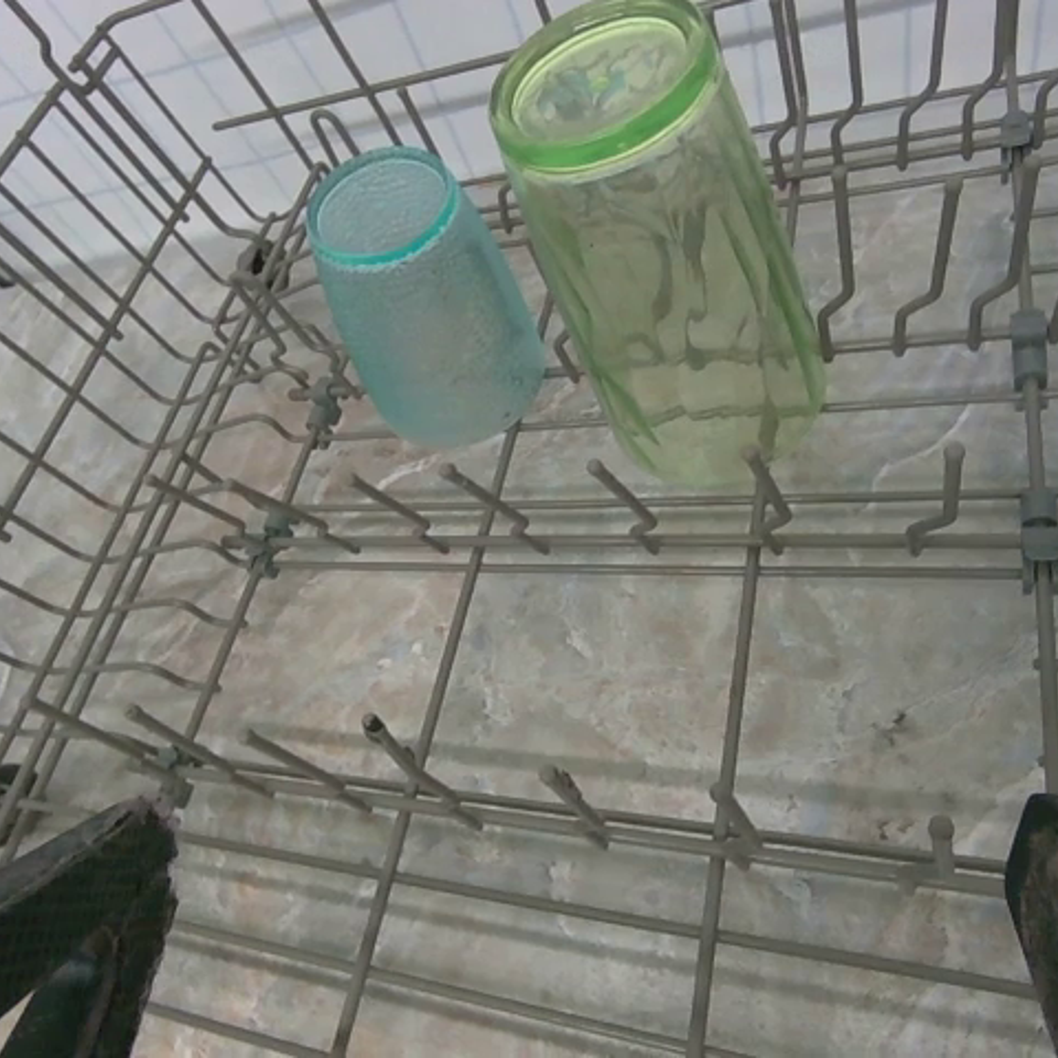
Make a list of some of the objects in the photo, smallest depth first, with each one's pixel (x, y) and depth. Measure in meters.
- green glass: [638, 177]; 0.211 m
- blue glass: [428, 311]; 0.299 m

